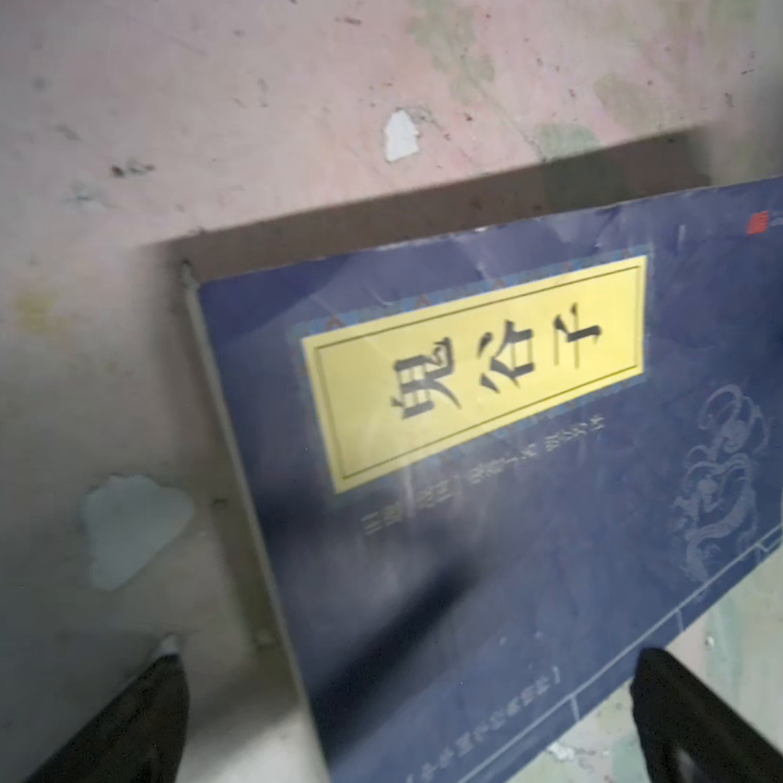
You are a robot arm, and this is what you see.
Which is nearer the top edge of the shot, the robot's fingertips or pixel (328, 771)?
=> The robot's fingertips are closer to the top edge than pixel (328, 771).
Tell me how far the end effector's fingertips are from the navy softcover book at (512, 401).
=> My estimate: 2.2 inches.
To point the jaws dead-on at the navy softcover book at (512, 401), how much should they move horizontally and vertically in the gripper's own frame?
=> It's 1.0 inches right and 1.4 inches up.
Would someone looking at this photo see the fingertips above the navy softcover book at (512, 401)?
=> No.
